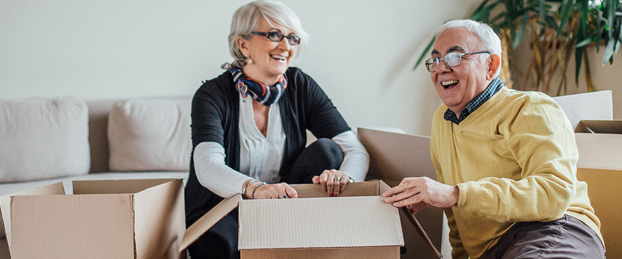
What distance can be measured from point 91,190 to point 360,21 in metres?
1.89

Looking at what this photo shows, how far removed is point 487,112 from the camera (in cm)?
114

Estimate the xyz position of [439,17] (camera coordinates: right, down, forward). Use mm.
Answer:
(796, -696, 2895)

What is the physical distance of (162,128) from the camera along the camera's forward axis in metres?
2.18

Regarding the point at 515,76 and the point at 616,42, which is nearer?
the point at 616,42

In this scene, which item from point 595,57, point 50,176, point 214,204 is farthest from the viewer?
point 595,57

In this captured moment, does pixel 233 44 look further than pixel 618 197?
Yes

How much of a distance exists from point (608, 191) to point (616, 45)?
46.9 inches

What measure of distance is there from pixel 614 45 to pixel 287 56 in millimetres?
1601

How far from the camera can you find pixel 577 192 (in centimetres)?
107

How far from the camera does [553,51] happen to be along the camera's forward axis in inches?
98.9

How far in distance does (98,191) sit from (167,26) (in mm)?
1363

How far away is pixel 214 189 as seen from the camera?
1.36 m

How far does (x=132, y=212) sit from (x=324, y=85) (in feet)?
6.12

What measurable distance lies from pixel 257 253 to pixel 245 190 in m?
0.32

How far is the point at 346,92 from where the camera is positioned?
2795 mm

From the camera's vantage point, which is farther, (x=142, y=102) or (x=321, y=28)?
(x=321, y=28)

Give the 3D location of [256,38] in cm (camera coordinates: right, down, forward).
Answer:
(-18, -31, 158)

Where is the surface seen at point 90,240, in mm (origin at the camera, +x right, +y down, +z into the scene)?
(-479, 241, 1015)

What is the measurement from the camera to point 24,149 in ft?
6.55

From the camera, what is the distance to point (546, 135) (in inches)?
39.7

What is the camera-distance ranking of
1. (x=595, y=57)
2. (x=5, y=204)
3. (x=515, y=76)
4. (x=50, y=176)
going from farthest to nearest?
1. (x=515, y=76)
2. (x=595, y=57)
3. (x=50, y=176)
4. (x=5, y=204)

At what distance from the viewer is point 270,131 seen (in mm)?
1595
